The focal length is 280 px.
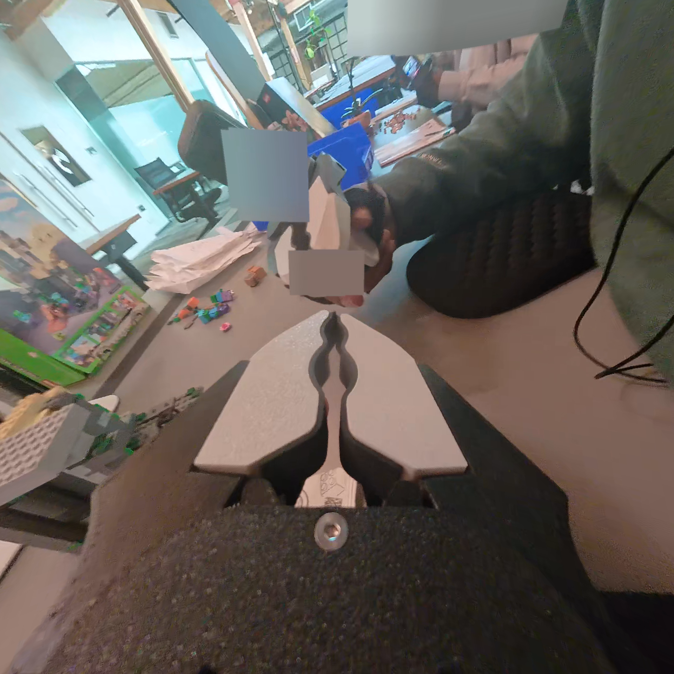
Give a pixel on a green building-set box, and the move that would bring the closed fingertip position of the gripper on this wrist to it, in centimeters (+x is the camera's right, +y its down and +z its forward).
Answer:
(69, 328), offset (-42.2, -0.4, 30.4)

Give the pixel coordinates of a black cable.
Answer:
[607,272]

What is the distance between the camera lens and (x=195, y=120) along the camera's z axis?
7.59 inches

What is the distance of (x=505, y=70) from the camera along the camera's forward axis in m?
0.741

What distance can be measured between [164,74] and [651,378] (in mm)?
6174

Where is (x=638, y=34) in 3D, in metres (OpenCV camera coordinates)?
(0.150, -0.151, 0.141)

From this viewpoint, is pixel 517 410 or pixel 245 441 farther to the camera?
pixel 517 410

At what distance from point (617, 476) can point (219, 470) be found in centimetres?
18.2

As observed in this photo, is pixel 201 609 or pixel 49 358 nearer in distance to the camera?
pixel 201 609

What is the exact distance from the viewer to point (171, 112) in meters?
4.899

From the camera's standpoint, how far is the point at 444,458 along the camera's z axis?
66mm

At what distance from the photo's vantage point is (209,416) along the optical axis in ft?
0.245

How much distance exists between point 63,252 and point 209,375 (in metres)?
0.387

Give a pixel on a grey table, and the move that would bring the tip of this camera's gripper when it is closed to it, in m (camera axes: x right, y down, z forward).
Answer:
(510, 419), offset (0.108, 0.060, 0.029)

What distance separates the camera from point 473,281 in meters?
0.240

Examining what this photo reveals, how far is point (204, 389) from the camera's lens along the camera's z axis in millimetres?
317

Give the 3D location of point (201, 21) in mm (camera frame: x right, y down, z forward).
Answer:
(-381, -889, 796)

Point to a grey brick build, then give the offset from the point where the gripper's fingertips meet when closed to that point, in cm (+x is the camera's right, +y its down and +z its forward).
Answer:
[47,441], offset (-17.7, 7.4, 3.0)

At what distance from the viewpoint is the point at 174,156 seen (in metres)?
4.895

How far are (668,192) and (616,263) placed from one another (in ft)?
0.151

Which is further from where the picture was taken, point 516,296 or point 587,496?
point 516,296
